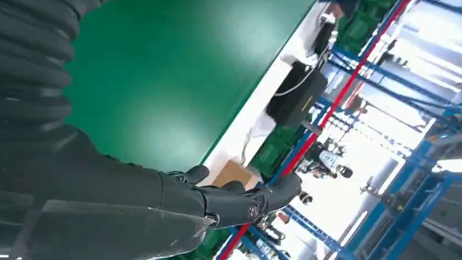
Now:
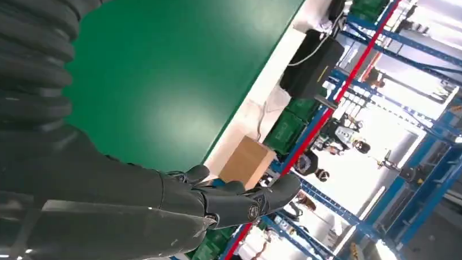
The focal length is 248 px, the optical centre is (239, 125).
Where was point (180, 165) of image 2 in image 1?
hidden
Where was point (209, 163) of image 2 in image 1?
hidden
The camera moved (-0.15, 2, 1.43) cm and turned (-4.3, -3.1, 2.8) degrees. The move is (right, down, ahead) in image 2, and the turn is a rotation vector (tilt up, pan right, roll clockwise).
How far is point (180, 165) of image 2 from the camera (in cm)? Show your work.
Match in image 1: hidden, so can't triangulate
Depth by eye: about 68.9 cm
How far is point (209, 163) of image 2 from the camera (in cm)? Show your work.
Match in image 1: hidden, so can't triangulate
Depth by eye: about 86.3 cm
